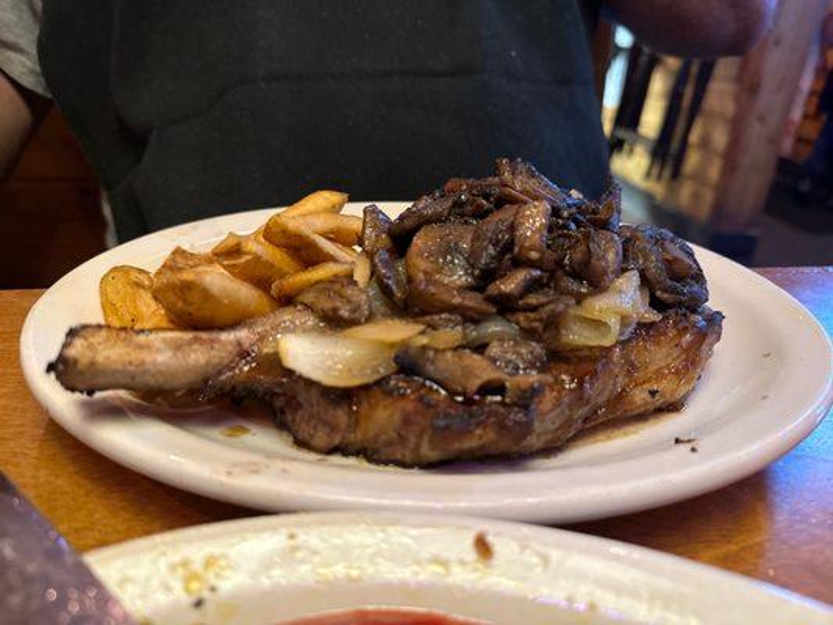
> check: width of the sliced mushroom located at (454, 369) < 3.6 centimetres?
Yes
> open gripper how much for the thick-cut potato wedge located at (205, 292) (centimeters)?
Approx. 2.8 centimetres
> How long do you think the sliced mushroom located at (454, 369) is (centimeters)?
Approx. 4.3 centimetres
